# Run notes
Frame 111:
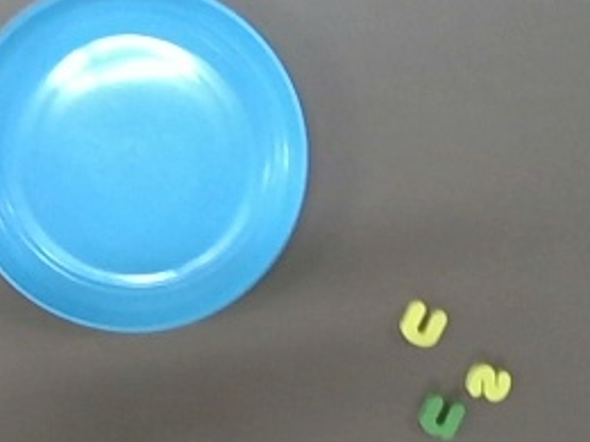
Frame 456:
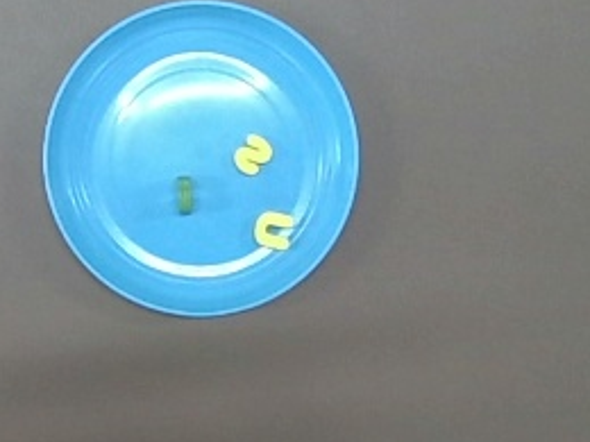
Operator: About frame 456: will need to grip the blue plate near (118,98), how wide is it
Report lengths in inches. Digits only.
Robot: 7.9
